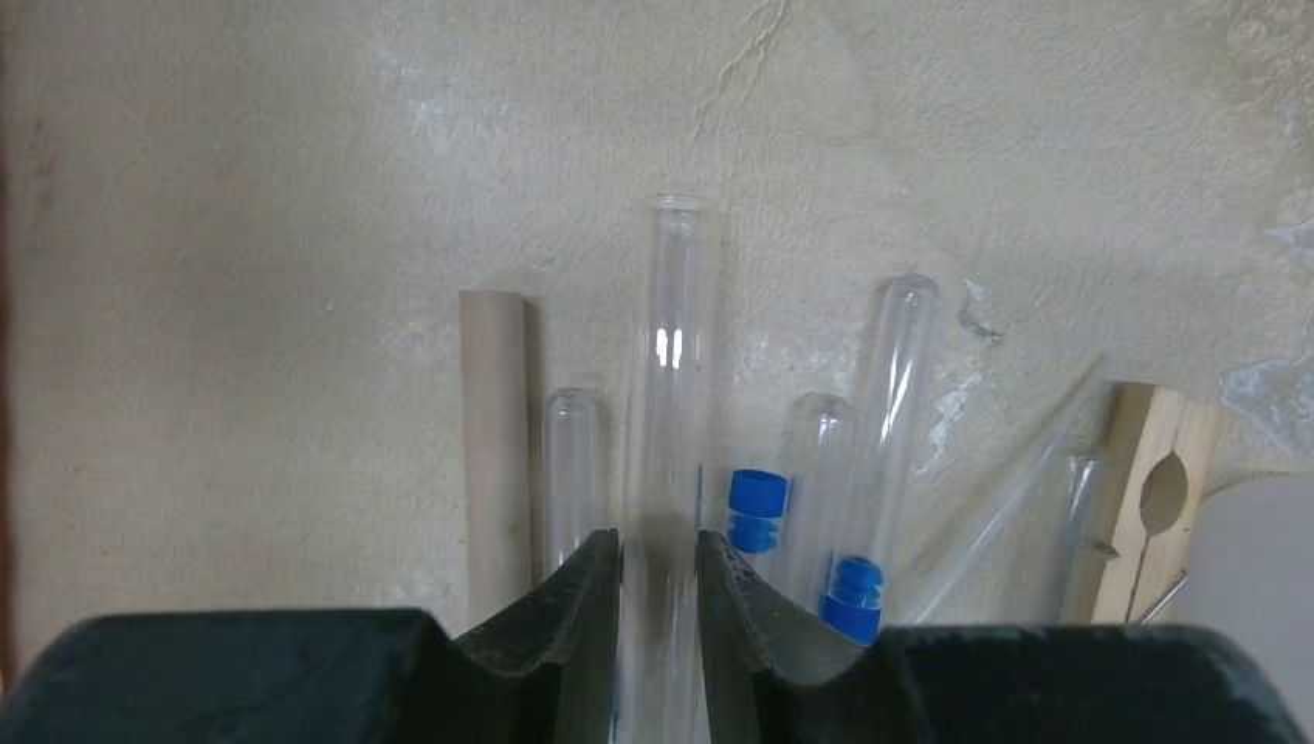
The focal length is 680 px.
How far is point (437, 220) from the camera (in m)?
0.158
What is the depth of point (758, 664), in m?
0.073
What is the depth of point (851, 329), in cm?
15.9
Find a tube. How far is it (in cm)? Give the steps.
Position in the image: (673, 363)
Edge pixels: (626, 468), (700, 471)
Span in the image = sqrt((700 - 626)**2 + (471 - 468)**2) = 74 px
Real span ~ 1.8 cm
Distance = focal length * real span / span in the image = 680 * 1.8 / 74 = 16.5 cm
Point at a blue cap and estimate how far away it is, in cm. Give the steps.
Position in the image: (760, 489)
Edge pixels: (730, 490), (786, 497)
Span in the image = sqrt((786 - 730)**2 + (497 - 490)**2) = 56 px
Real span ~ 1.3 cm
Distance = focal length * real span / span in the image = 680 * 1.3 / 56 = 15.8 cm
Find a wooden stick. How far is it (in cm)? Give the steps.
Position in the image: (495, 399)
Edge pixels: (465, 458), (527, 456)
Span in the image = sqrt((527 - 465)**2 + (458 - 456)**2) = 62 px
Real span ~ 1.4 cm
Distance = focal length * real span / span in the image = 680 * 1.4 / 62 = 15.4 cm
